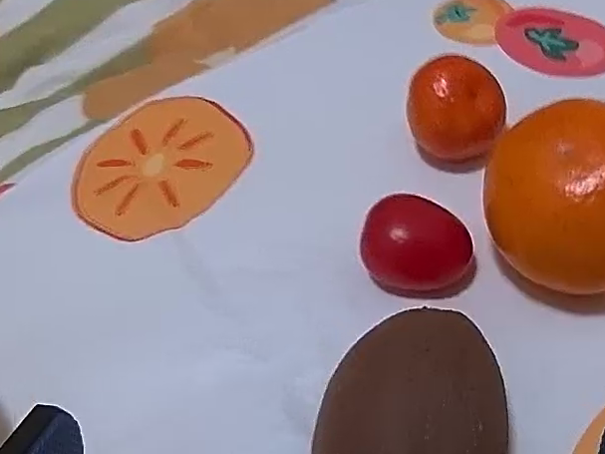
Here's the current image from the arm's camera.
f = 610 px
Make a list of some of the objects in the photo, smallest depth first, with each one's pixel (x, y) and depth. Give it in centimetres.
1. red cherry tomato: [410, 243], 18.5 cm
2. small orange fruit: [456, 111], 21.2 cm
3. large orange fruit: [162, 166], 25.2 cm

